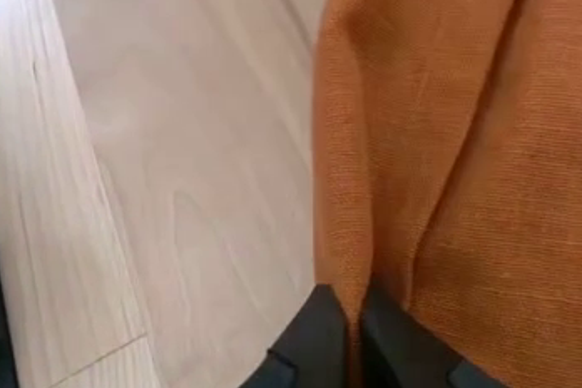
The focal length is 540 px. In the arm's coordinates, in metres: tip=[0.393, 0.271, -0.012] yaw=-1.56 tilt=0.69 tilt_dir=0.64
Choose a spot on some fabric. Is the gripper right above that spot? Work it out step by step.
Fabric: pixel (576, 62)
Spot straight below the gripper: (357, 305)
Gap right in the image ≈ 0.043 m
Gap up in the image ≈ 0.046 m
Image right, in the arm's axes = (cos(yaw), sin(yaw)) = (cos(-1.56), sin(-1.56)) = (0.011, -1.000)
Image up, in the arm's axes = (-sin(yaw), cos(yaw)) = (1.000, 0.011)
Move = gap right · image right + gap up · image up = 0.043 · (0.011, -1.000) + 0.046 · (1.000, 0.011) = (0.046, -0.042) m
New position = tip + move = (0.393, 0.271) + (0.046, -0.042) = (0.439, 0.229) m
Distance to move = √(0.046² + (-0.042)²) = 0.062 m
Lined up (within 0.02 m)? 0.062 ≥ 0.02, so no
